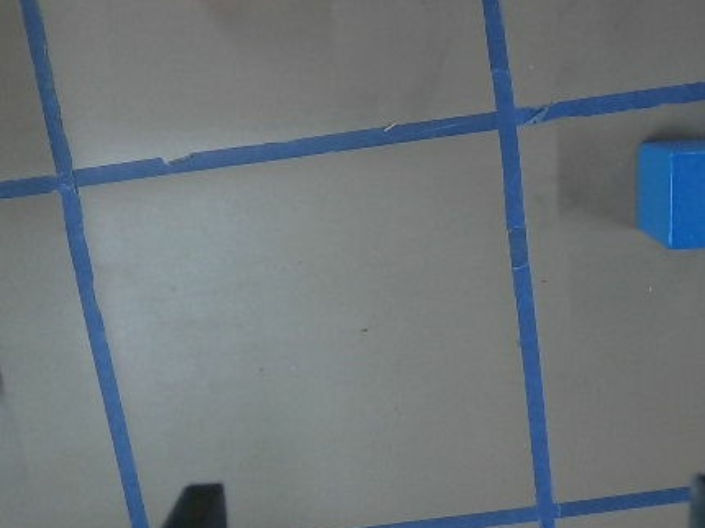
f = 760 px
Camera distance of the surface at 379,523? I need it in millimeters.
approximately 474 millimeters
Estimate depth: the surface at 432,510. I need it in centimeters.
approximately 47.0 centimeters
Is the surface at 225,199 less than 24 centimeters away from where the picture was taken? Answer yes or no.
no
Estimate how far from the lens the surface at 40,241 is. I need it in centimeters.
approximately 44.1 centimeters
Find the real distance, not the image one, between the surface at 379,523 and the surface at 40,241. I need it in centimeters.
approximately 26.0 centimeters
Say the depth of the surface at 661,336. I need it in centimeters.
approximately 43.6 centimeters
